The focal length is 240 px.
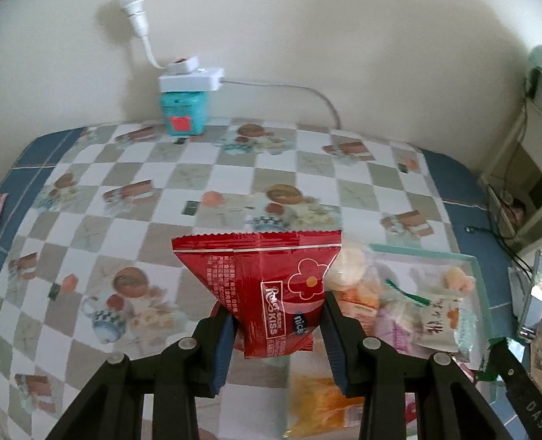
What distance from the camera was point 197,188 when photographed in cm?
35.4

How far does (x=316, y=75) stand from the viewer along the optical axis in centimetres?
39.8

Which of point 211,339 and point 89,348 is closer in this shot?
point 211,339

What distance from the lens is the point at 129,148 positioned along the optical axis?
0.41m

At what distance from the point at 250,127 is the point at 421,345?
46.9 centimetres

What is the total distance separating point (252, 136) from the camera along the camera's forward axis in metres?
0.44

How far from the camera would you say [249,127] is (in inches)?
18.12

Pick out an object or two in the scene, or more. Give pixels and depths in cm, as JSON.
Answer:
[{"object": "white power strip", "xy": [192, 80], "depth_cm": 35.1}, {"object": "red Rower Kiss packet", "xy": [266, 280], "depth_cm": 10.1}, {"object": "checkered tablecloth", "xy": [79, 241], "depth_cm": 28.1}]

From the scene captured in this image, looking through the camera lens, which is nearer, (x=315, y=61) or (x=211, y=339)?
(x=211, y=339)

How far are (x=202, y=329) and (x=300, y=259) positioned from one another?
1.99 inches

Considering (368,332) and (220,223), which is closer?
(368,332)

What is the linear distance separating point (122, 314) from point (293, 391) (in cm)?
20.7

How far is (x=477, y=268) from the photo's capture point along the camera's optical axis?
270mm

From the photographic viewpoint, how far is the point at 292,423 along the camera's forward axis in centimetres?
15.6

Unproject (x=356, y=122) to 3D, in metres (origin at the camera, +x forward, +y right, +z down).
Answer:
(0.472, 0.183, -0.213)

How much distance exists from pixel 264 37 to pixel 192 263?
1.378ft

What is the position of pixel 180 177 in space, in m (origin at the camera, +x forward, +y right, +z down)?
(0.366, -0.144, -0.069)

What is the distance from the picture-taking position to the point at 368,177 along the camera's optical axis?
40.0 centimetres
